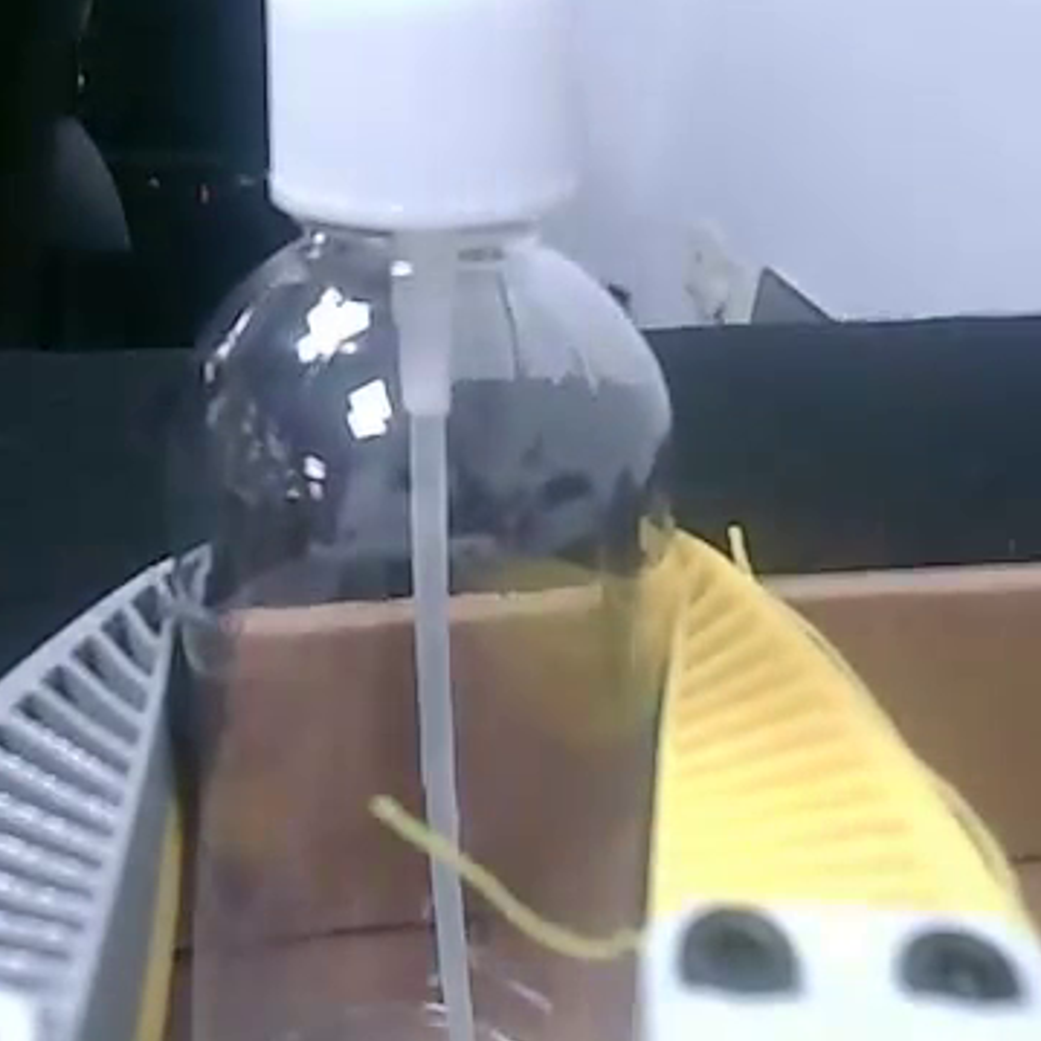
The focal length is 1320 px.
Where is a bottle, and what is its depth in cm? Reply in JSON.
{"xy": [427, 433], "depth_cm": 9.6}
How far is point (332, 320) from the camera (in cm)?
9.9
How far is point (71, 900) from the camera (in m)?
0.084
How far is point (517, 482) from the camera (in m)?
0.097
